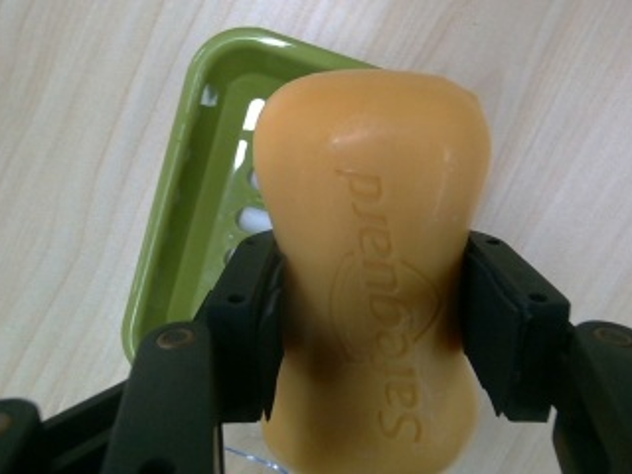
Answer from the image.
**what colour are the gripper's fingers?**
black, or very dark

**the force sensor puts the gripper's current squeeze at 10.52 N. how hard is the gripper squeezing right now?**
10.52 N

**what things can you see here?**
a bar of soap held between two black gripper fingers, with a green slotted dish beneath it.

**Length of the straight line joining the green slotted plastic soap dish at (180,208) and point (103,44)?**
Around 3.1 inches, point to point.

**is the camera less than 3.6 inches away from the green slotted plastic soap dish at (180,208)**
No

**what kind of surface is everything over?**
it's a pale surface with a light wood grain.

